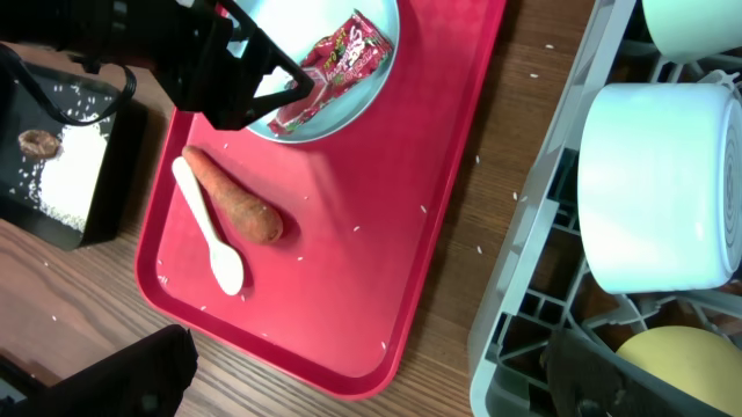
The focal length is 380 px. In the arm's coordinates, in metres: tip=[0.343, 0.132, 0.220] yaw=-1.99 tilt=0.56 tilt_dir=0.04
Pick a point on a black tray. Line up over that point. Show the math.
Black tray: pixel (123, 162)
Going straight down, the gripper lands at: (443, 268)
Error right in the picture ≈ -0.343 m
Error up in the picture ≈ 0.106 m
Picture right, in the arm's axes = (cos(yaw), sin(yaw)) = (cos(-1.99), sin(-1.99)) = (-0.407, -0.913)
Picture up, in the arm's axes = (-sin(yaw), cos(yaw)) = (0.913, -0.407)
Move = error right × picture right + error up × picture up = -0.343 × (-0.407, -0.913) + 0.106 × (0.913, -0.407) = (0.236, 0.270) m
Goal = tip + move = (0.343, 0.132) + (0.236, 0.270) = (0.579, 0.402) m
Length of the move = √(0.236² + 0.270²) = 0.359 m
Lined up already (within 0.02 m)? 0.359 ≥ 0.02, so no
